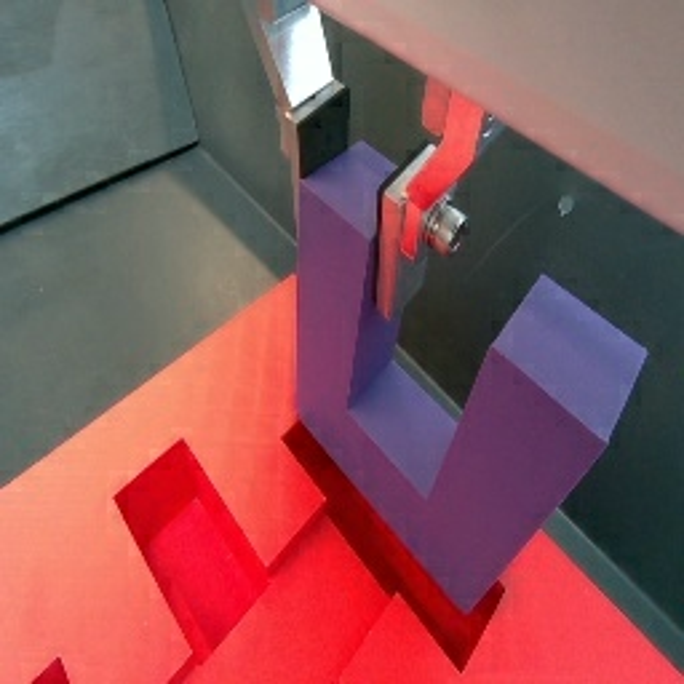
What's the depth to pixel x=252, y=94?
352 mm
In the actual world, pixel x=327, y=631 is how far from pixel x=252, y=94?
315 mm
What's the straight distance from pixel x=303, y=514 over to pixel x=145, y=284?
206 mm
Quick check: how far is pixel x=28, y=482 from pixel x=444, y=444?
175 mm
